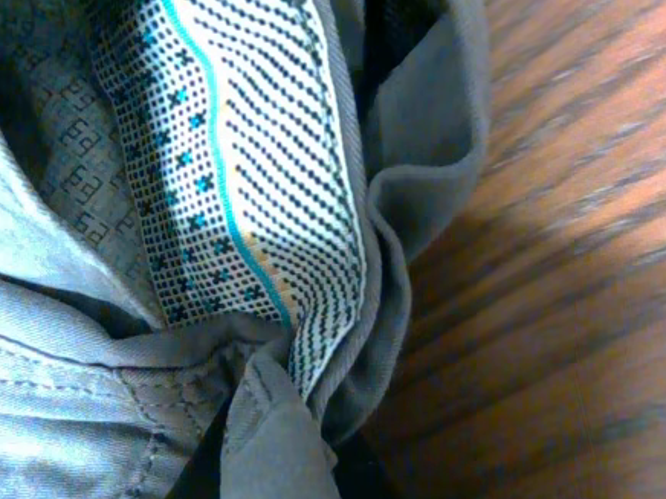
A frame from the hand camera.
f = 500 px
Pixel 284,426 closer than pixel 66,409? yes
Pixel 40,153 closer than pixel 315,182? no
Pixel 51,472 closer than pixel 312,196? no
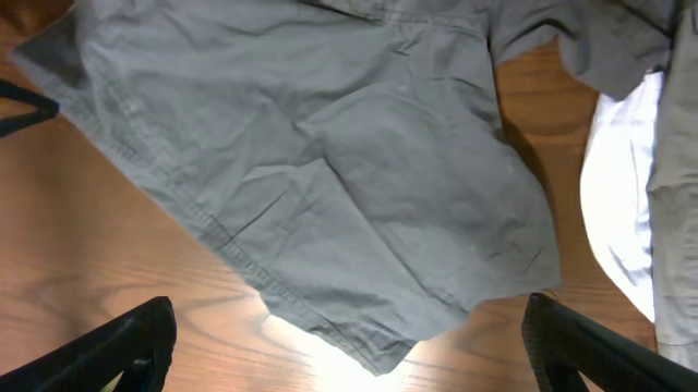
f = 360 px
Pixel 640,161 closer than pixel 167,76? yes
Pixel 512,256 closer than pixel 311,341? yes
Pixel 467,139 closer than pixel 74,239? yes
